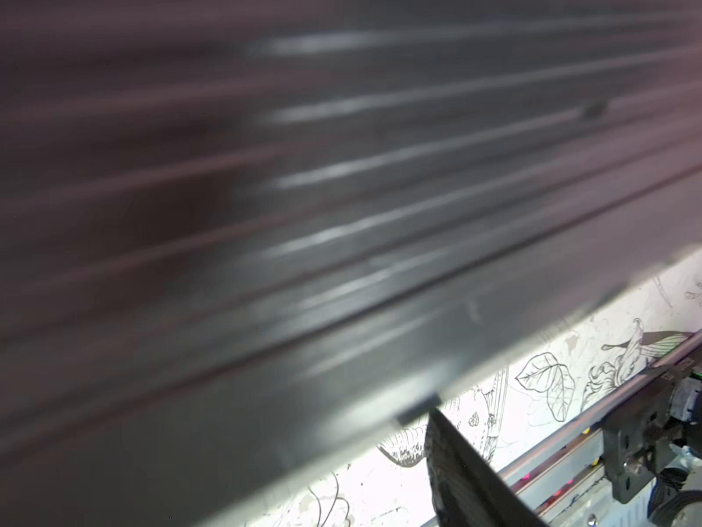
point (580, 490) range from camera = 23.8 cm
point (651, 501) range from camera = 28.4 cm
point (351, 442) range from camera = 14.7 cm
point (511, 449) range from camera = 20.1 cm
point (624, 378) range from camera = 25.1 cm
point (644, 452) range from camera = 25.4 cm
